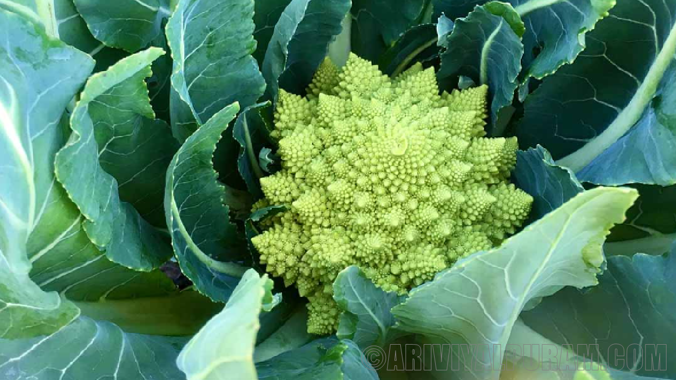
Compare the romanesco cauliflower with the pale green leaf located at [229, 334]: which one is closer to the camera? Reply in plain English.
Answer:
Looking at the romanesco cauliflower and the pale green leaf located at [229, 334], the camera sits closer to the pale green leaf.
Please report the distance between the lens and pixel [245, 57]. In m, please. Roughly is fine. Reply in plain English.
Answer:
Pixel [245, 57] is at a depth of 0.56 metres.
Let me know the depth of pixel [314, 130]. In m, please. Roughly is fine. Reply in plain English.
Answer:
The range from the camera to pixel [314, 130] is 0.59 metres.
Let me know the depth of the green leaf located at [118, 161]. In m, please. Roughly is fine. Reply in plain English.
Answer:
The distance between the lens and the green leaf located at [118, 161] is 0.54 metres.
